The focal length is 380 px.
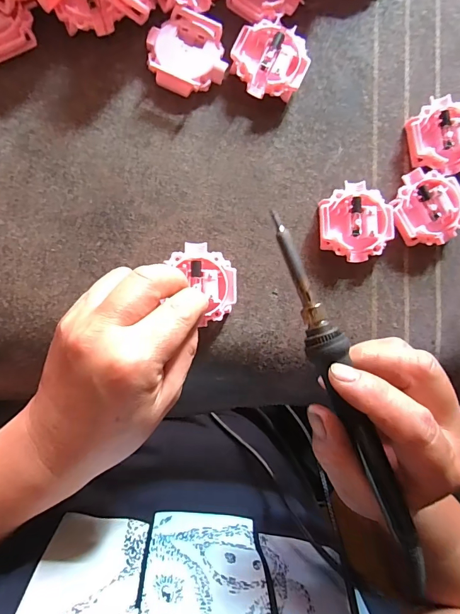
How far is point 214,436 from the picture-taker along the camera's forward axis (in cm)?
37.2

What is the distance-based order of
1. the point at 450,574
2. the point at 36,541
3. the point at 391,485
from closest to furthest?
the point at 391,485 < the point at 36,541 < the point at 450,574

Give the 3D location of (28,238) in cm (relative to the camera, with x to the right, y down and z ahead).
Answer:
(-13.7, -4.6, 25.7)

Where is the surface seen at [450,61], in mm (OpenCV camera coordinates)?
(171, -190, 293)

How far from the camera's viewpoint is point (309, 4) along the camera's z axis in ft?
0.930

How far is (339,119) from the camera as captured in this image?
11.09 inches

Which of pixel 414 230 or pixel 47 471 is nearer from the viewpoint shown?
pixel 47 471

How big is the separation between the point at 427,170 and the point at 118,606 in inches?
13.61

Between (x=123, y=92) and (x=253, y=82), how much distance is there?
9.1cm

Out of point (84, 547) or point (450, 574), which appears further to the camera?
point (450, 574)

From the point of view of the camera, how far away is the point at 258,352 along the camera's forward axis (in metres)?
0.271

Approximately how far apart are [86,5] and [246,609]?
1.330 ft

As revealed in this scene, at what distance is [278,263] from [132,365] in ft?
0.444

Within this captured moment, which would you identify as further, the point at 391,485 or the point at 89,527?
the point at 89,527

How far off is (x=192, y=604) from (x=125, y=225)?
245mm

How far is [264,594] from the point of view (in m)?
0.240

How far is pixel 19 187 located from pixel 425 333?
307mm

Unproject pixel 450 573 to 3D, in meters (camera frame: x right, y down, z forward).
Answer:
(0.166, 0.200, 0.285)

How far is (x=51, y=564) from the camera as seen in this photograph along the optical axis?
0.236 metres

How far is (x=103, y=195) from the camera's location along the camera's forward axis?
0.263 meters

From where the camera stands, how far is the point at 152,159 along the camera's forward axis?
26.6 centimetres

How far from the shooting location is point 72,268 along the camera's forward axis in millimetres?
260

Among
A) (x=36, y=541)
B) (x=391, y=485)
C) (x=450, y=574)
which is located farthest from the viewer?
(x=450, y=574)
